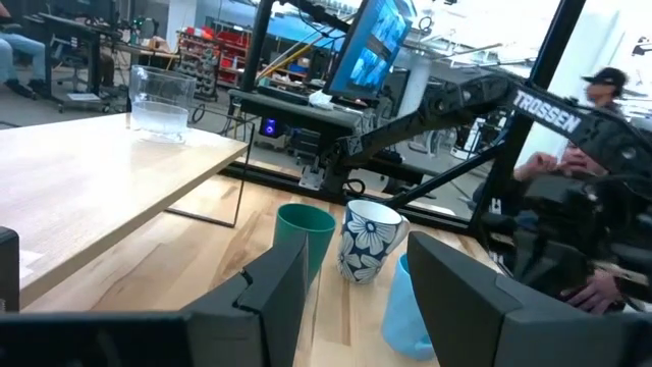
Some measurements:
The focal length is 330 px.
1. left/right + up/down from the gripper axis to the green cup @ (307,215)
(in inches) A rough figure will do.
In the gripper's frame, pointing the fingers straight at the green cup @ (307,215) calls for a shift of 2 in to the left and 5 in down.
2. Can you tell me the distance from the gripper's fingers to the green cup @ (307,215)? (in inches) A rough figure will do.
From the end effector fingertips to the green cup @ (307,215) it is 14 in.
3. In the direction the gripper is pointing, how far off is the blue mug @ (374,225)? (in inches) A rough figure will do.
Depth-wise, along the approach, the blue mug @ (374,225) lies in front of the fingers by 13 in.
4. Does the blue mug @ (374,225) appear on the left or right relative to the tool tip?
Measured against the claw, the blue mug @ (374,225) lies right.
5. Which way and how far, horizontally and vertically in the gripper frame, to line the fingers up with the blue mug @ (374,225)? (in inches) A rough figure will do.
The sideways and vertical offset from the gripper's axis to the blue mug @ (374,225) is 2 in to the right and 6 in down.
